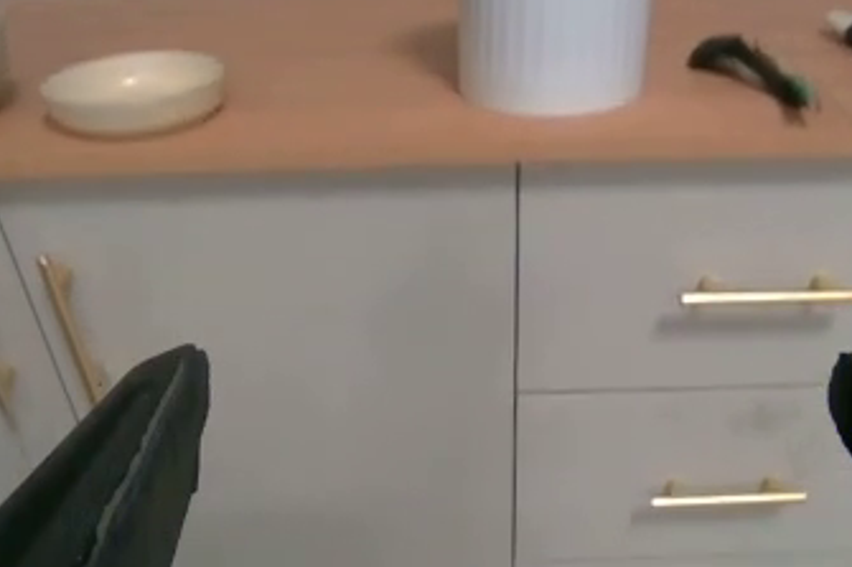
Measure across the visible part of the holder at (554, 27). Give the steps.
Real span: about 12.9 cm
Endpoints: (459, 27), (647, 27)
Span in pixels = 647 - 459 = 188 px
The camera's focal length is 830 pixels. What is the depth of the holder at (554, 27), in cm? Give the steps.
Distance = focal length * real span / span in pixels = 830 * 12.9 / 188 = 57.0 cm
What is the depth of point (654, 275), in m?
0.62
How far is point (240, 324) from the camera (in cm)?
65.2
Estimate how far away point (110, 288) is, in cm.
63.2
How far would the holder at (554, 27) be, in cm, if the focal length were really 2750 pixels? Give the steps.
Distance = focal length * real span / span in pixels = 2750 * 12.9 / 188 = 188.7 cm
